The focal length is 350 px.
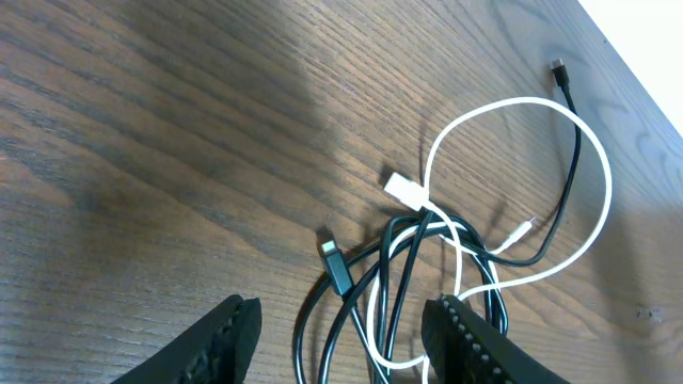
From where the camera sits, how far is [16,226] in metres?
0.117

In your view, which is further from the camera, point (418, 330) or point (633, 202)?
point (633, 202)

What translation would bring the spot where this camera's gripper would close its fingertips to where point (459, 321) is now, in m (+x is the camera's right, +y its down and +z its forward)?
(0.028, -0.004, -0.015)

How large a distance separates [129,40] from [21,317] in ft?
0.358

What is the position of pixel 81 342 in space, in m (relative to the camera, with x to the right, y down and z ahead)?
(-0.096, 0.055, 0.125)

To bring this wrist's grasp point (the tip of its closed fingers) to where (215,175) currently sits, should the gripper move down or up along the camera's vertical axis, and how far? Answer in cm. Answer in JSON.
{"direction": "up", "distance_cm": 4.1}

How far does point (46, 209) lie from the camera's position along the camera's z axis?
0.399 feet

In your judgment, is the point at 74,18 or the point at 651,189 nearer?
the point at 74,18

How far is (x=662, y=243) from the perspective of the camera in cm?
49.1

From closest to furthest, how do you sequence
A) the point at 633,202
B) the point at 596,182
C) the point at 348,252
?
the point at 348,252 → the point at 596,182 → the point at 633,202

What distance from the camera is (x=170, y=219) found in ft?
0.471

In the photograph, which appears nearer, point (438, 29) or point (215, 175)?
point (215, 175)

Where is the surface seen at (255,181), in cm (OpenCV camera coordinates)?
(-4.2, -0.5, 16.5)

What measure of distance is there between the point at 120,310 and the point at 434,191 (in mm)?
185

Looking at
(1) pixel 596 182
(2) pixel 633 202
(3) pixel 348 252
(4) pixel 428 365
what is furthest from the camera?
(2) pixel 633 202

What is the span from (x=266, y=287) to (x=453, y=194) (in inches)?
5.70

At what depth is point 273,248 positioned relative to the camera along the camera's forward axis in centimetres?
16.8

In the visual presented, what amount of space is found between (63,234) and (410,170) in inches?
6.96

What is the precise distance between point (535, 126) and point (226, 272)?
0.961 feet

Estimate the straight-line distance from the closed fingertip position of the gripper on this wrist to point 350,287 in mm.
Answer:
91

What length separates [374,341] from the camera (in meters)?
0.190

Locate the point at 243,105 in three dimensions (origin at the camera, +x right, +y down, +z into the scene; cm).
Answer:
(-4.8, -4.2, 16.4)

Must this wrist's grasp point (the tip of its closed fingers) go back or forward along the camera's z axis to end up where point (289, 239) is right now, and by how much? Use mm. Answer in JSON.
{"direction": "forward", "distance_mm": 78}

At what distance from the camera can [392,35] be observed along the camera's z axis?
0.221m

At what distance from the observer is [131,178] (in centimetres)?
13.7

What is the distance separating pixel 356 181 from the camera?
0.198 metres

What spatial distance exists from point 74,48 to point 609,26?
0.522 m
